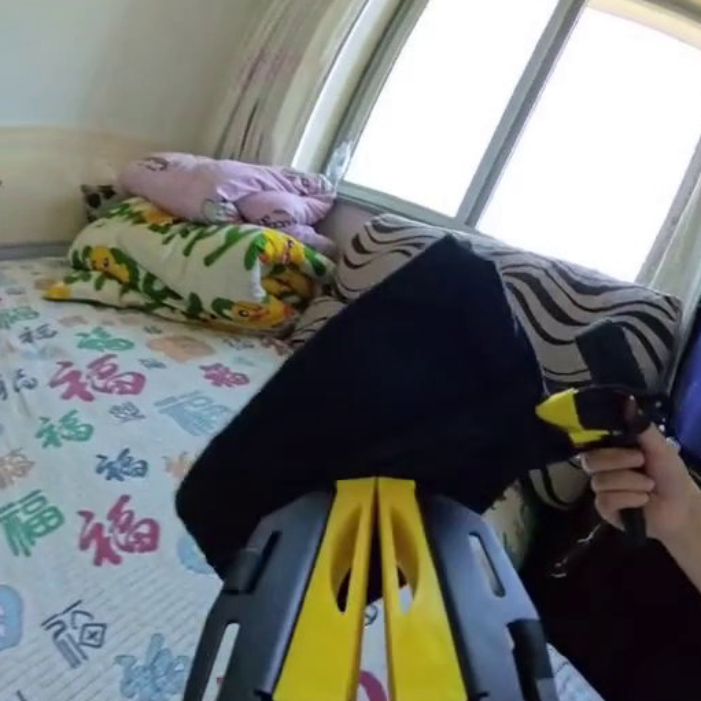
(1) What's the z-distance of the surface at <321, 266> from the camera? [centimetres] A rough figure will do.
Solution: 157 centimetres
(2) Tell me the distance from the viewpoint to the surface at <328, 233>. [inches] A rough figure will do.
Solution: 67 inches
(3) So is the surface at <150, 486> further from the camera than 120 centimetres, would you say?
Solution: No
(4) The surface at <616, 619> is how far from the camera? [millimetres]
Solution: 551 millimetres
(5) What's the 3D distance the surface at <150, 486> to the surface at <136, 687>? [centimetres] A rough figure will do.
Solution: 35 centimetres
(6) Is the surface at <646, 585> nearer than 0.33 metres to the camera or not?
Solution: No
